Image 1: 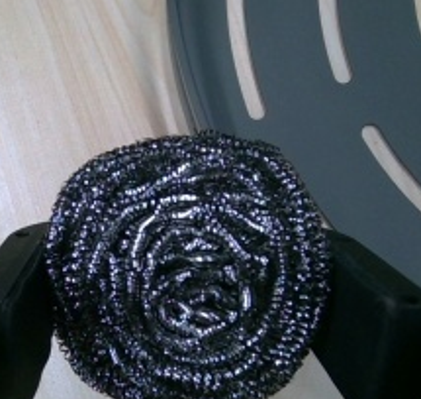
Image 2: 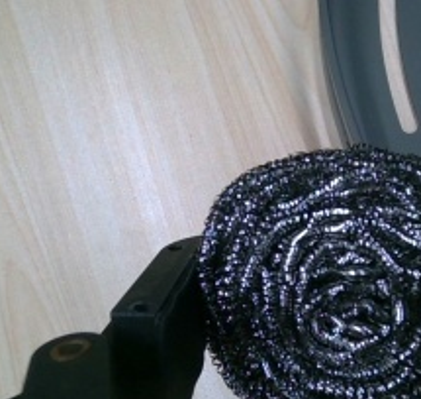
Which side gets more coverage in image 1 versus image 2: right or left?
Right
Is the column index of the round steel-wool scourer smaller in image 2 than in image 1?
No
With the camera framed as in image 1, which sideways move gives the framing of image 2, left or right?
Left
